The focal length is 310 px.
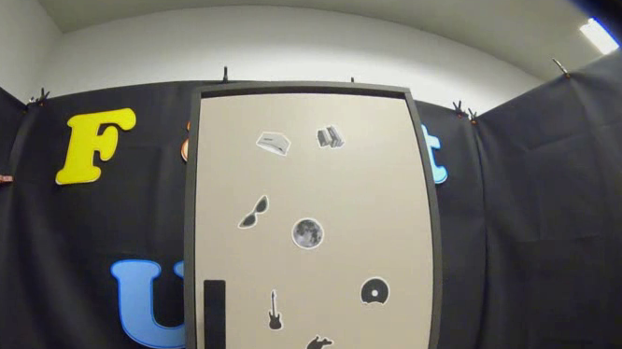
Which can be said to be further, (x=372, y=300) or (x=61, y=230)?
(x=61, y=230)

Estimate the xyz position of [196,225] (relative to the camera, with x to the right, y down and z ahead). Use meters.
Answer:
(-0.170, 0.083, 0.416)

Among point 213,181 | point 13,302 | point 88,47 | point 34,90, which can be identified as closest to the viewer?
point 213,181

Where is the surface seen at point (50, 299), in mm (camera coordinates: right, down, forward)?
(-835, 418, 614)

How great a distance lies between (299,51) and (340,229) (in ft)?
3.903

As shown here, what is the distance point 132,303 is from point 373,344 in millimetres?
738

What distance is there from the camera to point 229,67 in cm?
122.4

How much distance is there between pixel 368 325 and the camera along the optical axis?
0.385 meters

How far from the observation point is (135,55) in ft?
3.922

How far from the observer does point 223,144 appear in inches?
18.66

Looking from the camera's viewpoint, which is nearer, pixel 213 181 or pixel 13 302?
pixel 213 181

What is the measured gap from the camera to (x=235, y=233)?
41.8cm

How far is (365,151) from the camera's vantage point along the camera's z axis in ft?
1.604

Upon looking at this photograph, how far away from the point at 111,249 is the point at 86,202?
0.681ft

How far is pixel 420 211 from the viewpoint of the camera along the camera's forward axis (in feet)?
1.504

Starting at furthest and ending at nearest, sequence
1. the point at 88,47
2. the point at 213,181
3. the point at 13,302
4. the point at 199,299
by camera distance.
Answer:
the point at 88,47 > the point at 13,302 > the point at 213,181 > the point at 199,299

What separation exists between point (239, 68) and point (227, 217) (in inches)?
40.44

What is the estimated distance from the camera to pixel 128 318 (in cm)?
68.3

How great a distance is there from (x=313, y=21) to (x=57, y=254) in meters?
1.704

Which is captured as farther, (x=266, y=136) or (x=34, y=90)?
(x=34, y=90)

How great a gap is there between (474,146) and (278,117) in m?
1.126

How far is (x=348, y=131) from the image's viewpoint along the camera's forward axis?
50.2 centimetres

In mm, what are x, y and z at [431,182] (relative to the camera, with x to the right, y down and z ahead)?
(204, 6, 484)
